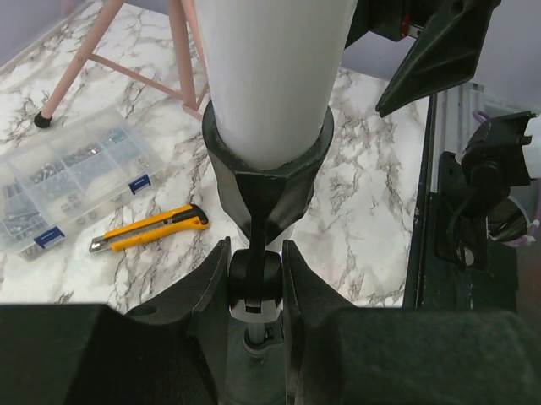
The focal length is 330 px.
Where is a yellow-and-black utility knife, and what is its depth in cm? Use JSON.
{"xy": [148, 229], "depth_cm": 41.7}
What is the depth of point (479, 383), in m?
0.03
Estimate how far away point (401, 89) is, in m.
0.24
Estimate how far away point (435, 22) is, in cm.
22.4
